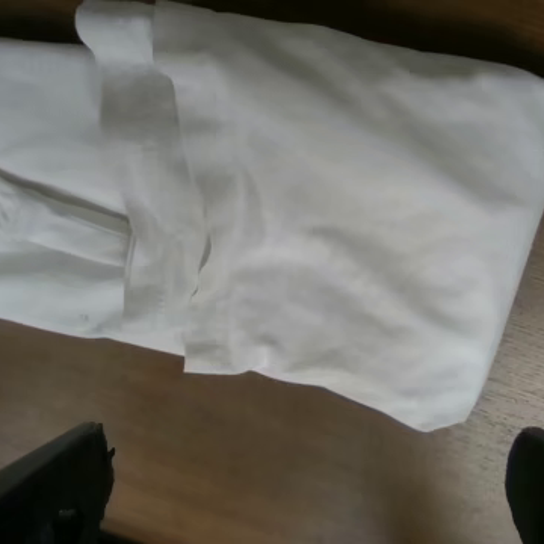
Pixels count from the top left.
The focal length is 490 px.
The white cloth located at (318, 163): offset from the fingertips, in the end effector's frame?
right: 0.3 cm, then up: 2.8 cm, then forward: 12.6 cm

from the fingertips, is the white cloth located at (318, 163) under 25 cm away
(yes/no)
yes

